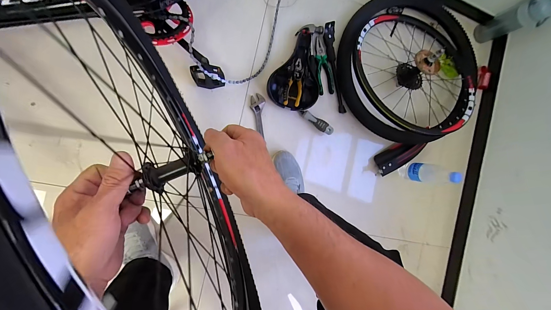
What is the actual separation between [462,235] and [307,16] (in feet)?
3.373

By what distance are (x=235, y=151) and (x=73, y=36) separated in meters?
0.574

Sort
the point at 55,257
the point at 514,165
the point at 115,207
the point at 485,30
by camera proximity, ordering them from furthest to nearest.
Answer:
the point at 485,30 > the point at 514,165 > the point at 115,207 > the point at 55,257

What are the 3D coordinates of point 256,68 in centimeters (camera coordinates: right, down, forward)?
(-6.1, -27.4, 73.5)

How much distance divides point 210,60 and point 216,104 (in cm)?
13.1

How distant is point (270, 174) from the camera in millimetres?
250

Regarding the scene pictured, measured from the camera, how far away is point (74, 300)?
3.31 inches

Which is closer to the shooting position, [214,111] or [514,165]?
[214,111]

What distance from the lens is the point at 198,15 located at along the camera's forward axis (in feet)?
2.307

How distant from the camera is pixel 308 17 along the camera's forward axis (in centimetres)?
76.2

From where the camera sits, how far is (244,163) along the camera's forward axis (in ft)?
0.806

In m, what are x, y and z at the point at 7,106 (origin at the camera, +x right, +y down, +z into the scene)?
(-0.659, -0.118, 0.571)

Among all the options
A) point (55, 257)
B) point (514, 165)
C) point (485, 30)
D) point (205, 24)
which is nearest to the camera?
point (55, 257)

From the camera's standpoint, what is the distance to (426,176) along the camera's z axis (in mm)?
858

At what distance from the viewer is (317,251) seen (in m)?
0.231

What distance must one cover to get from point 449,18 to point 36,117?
1.327 metres

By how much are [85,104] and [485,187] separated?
56.92 inches

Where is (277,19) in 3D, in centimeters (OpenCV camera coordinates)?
(0.5, -42.9, 73.7)

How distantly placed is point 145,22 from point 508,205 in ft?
4.159

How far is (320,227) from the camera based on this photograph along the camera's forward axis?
0.761ft

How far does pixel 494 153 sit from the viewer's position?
2.889 feet

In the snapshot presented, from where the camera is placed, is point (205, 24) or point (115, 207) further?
point (205, 24)

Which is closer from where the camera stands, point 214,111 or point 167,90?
point 167,90
